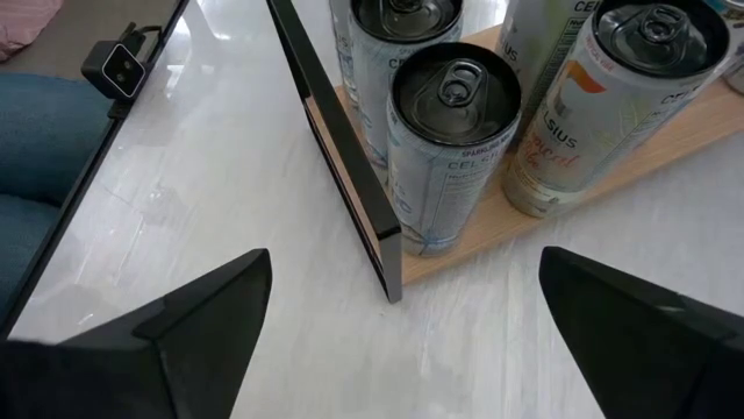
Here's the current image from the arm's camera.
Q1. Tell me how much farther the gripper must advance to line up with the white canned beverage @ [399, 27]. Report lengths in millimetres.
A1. 98 mm

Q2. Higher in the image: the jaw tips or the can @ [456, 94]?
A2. the can @ [456, 94]

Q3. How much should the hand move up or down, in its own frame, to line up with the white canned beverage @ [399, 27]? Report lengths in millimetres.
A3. up: 74 mm

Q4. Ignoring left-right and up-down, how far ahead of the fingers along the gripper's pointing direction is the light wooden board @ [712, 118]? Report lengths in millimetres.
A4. 238 mm

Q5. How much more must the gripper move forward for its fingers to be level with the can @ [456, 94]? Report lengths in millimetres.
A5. 69 mm

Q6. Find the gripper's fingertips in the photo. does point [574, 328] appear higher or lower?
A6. lower

